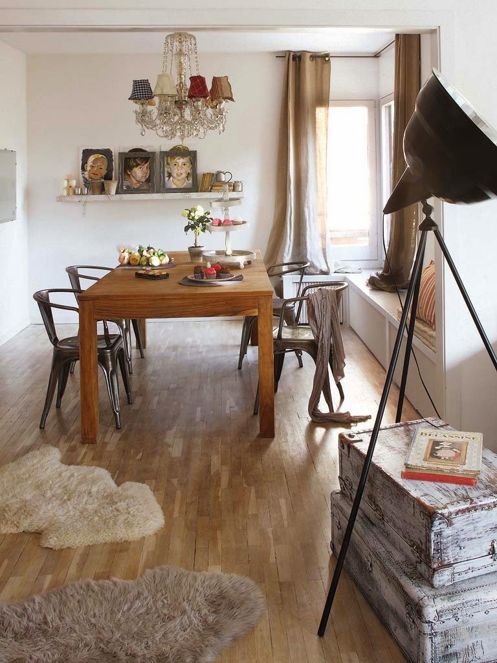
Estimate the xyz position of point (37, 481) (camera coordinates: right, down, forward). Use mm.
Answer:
(-1003, 713, 3285)

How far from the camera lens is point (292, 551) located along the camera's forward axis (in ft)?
8.62

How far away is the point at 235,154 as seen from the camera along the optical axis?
286 inches

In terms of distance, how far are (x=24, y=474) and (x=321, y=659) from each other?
1.88 meters

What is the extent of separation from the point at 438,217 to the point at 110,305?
70.8 inches

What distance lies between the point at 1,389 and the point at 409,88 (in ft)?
13.1

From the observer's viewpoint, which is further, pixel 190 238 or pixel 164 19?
pixel 190 238

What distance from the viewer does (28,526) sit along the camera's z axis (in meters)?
2.88

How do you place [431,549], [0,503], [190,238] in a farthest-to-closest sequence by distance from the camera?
[190,238] > [0,503] > [431,549]

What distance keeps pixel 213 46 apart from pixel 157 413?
13.2ft

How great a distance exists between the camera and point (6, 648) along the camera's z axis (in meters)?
2.07

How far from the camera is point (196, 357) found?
5773 millimetres

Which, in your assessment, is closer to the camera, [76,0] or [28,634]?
[28,634]

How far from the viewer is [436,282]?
3553mm

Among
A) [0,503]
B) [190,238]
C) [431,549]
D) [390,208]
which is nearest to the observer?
[431,549]

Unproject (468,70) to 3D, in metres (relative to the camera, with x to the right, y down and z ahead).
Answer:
(1.06, -1.26, 3.34)

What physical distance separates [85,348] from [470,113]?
2539 millimetres

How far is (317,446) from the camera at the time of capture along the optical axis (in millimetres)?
3705

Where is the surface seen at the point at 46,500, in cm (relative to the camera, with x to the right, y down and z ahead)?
(-90, 75, 308)

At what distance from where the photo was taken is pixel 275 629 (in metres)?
2.18

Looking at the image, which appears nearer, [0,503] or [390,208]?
[390,208]

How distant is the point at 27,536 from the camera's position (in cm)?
282

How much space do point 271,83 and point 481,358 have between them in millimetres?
4613
